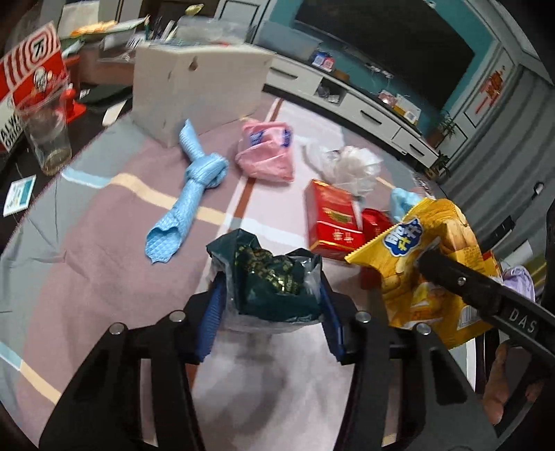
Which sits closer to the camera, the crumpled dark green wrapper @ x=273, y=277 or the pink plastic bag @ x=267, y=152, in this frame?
The crumpled dark green wrapper
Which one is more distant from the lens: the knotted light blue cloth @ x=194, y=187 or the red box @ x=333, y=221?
The red box
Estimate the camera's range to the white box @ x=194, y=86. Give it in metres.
About 0.188 m
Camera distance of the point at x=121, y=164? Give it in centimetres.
About 18.3 cm
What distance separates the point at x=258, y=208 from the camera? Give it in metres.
About 0.216 m
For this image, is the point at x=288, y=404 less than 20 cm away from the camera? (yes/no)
Yes
